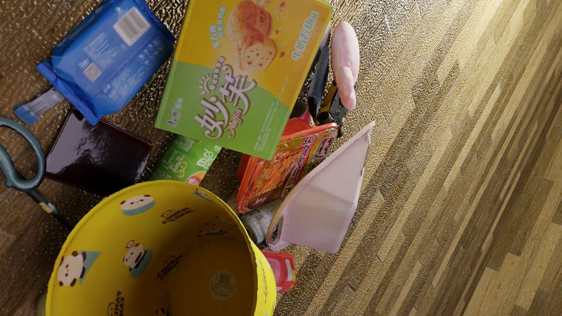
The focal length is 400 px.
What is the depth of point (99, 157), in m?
0.513
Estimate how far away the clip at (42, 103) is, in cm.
45.9
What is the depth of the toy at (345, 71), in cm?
74.4
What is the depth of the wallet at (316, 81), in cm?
74.5
